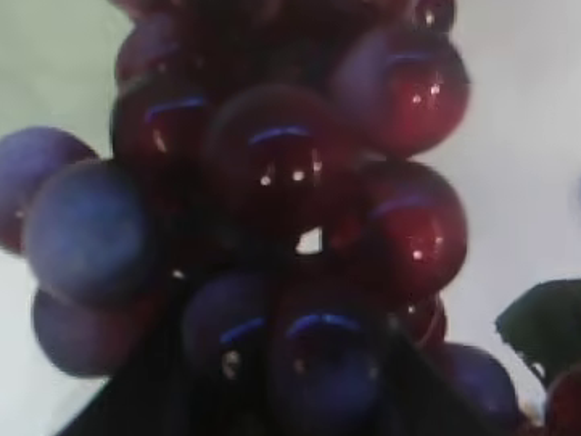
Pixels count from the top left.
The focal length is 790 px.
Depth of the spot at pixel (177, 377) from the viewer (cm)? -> 9.2 centimeters
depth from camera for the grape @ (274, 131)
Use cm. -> 9.1 centimeters
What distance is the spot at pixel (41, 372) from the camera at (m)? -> 0.382 meters
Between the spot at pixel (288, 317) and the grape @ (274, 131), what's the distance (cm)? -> 2.1 centimeters
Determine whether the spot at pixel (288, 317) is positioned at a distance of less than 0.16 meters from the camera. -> Yes
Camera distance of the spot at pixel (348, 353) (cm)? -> 8.9 centimeters
